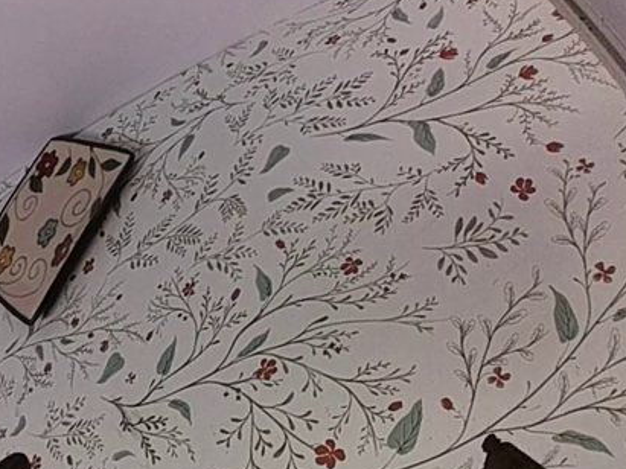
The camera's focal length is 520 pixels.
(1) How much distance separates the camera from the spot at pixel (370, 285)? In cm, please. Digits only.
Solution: 34
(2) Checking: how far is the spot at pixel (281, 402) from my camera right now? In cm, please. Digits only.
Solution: 33
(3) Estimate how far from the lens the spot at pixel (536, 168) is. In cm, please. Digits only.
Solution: 33
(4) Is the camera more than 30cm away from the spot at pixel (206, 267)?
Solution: yep
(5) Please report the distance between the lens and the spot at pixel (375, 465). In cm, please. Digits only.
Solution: 28
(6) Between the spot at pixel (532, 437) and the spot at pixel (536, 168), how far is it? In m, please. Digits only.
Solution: 0.17
